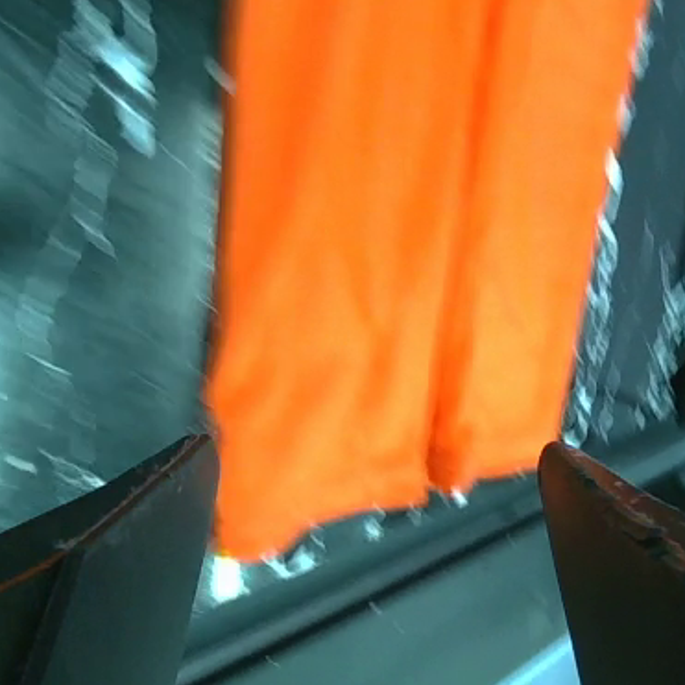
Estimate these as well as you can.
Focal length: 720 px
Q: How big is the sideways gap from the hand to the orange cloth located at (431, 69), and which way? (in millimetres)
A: 17 millimetres to the right.
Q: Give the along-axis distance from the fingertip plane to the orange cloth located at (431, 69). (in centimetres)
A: 18 centimetres.
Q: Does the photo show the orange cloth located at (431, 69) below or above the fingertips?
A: Above.
